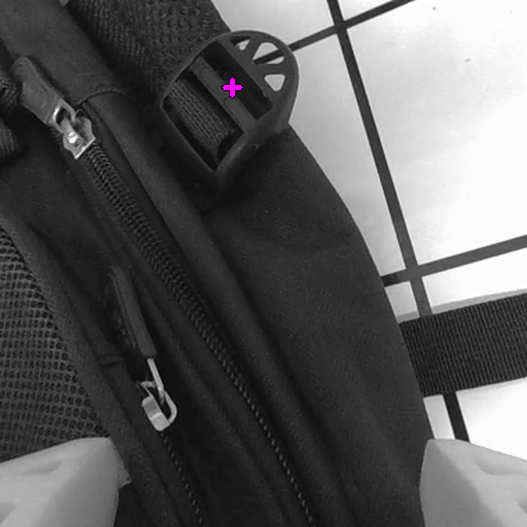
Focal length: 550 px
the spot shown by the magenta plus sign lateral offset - Left: 0.009 meters
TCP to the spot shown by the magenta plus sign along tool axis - 0.075 meters
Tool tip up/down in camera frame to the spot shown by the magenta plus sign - Up
